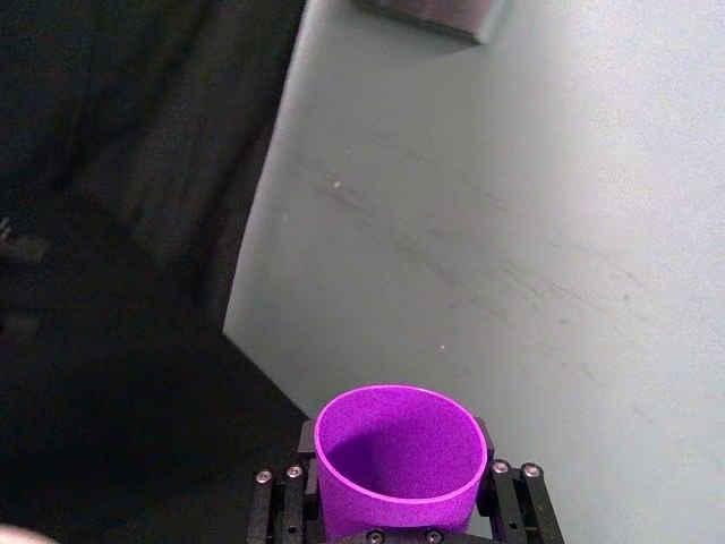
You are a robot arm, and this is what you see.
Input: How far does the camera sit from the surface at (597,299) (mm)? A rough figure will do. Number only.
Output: 594
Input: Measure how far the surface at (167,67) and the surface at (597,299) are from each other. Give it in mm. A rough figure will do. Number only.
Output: 773
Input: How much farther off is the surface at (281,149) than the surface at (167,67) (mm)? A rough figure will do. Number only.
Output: 149
